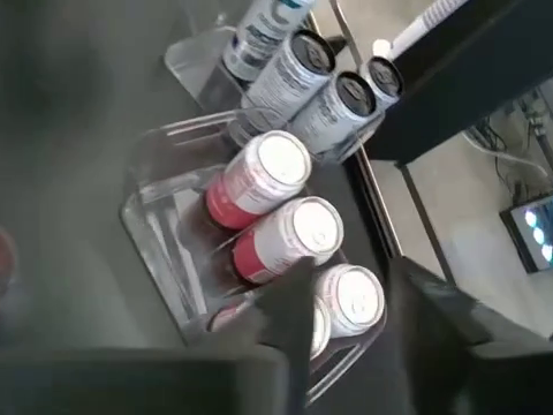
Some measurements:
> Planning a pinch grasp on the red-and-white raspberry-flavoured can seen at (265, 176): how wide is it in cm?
6.0 cm
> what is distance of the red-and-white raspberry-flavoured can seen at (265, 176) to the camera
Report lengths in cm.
32.6 cm
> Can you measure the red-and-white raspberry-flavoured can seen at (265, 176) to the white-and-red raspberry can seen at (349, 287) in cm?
12.1 cm
